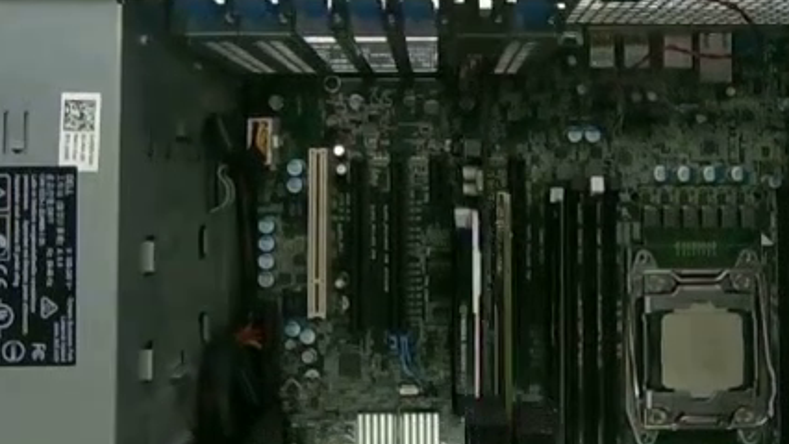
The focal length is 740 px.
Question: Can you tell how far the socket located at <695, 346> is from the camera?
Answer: ~37.8 centimeters

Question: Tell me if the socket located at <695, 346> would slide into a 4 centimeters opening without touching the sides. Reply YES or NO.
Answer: NO

